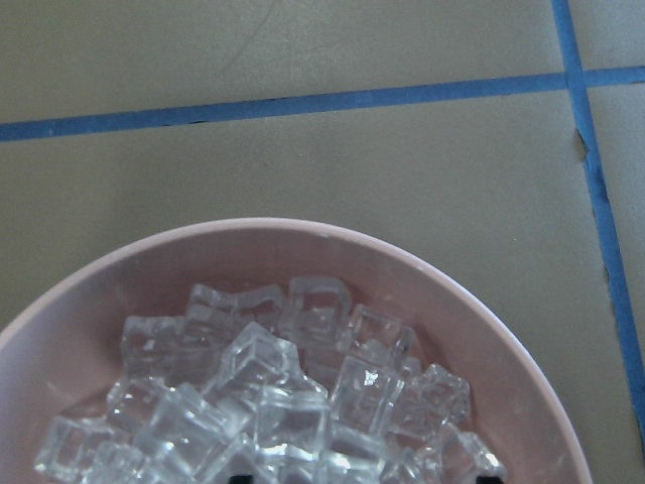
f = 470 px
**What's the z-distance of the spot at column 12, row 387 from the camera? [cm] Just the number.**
15

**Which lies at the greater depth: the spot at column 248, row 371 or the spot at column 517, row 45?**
spot at column 517, row 45

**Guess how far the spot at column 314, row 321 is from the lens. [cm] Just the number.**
19

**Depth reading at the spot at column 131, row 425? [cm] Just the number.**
18

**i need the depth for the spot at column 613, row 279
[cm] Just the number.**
25

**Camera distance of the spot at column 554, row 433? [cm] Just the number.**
14

